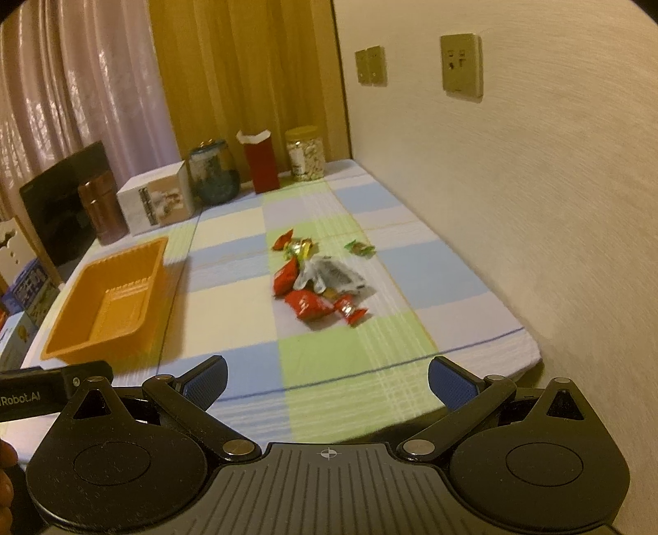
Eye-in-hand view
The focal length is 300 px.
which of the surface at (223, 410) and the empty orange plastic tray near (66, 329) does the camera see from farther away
The empty orange plastic tray near (66, 329).
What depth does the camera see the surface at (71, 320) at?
Approx. 40.0 centimeters.
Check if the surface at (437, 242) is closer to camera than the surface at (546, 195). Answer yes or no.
No.
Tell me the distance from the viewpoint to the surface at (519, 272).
Approx. 32.7 centimeters.
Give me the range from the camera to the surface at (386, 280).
Approx. 44.3 centimeters.
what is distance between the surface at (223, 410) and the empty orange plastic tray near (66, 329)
Approx. 34.1 centimeters.
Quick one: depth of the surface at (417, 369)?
Approx. 31.7 centimeters.
